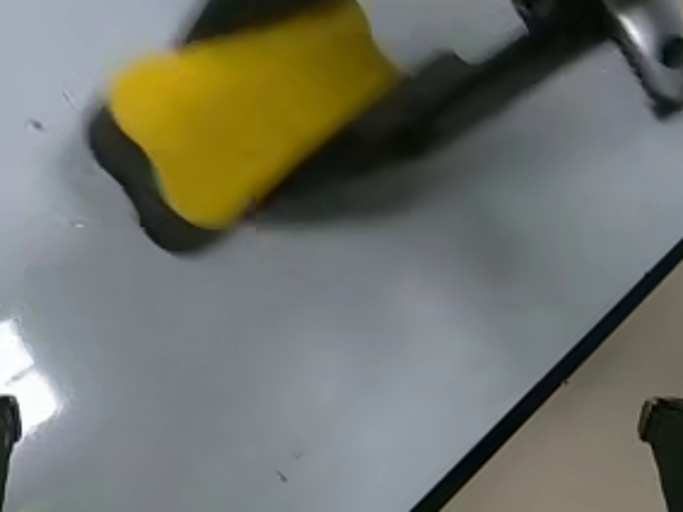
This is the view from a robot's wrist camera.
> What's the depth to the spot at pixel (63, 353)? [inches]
7.0 inches
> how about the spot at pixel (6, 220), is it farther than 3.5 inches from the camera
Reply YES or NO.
YES
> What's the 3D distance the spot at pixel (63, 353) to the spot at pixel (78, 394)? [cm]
0.8 centimeters
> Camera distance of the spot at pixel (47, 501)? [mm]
163 millimeters
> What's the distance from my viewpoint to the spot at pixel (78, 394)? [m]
0.175 meters
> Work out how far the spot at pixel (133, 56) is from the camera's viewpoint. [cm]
21.6 centimeters
